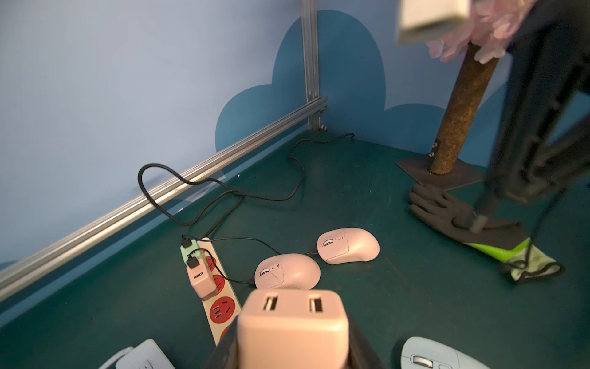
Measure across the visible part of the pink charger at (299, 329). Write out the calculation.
True size ≈ 3.9 cm
Edges: (237, 329), (348, 329)
Size in pixels = 348 - 237 = 111 px
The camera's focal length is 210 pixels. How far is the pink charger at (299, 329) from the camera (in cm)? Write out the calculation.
Depth = focal length * true size / size in pixels = 210 * 3.9 / 111 = 7.4 cm
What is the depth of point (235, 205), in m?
0.49
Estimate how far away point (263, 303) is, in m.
0.08
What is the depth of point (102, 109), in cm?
36.2
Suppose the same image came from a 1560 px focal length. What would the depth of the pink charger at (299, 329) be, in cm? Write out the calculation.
Depth = focal length * true size / size in pixels = 1560 * 3.9 / 111 = 54.8 cm
